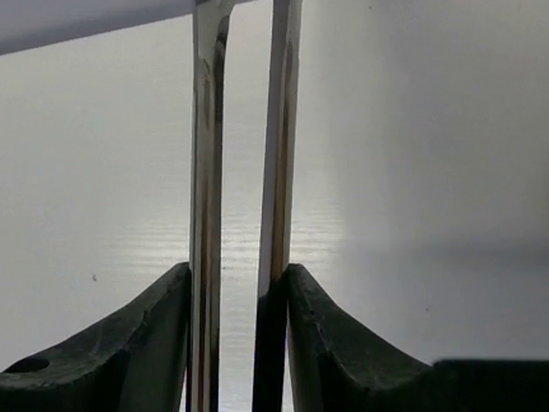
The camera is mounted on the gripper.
<question>Estimate how far from the lens the spot at pixel 15,118 is. (in cm) Answer in a sentence.</question>
<answer>The camera's distance to the spot at pixel 15,118 comes out to 30.5 centimeters.</answer>
<question>what is distance of the spot at pixel 379,64 to the camera
(in cm) Answer in a sentence.</question>
<answer>The photo places the spot at pixel 379,64 at a depth of 23.7 centimeters.</answer>
<question>Would you say the spot at pixel 134,61 or the spot at pixel 361,36 is farther from the camera? Answer in a sentence.</question>
<answer>Of the spot at pixel 134,61 and the spot at pixel 361,36, the one with the larger depth is the spot at pixel 134,61.</answer>
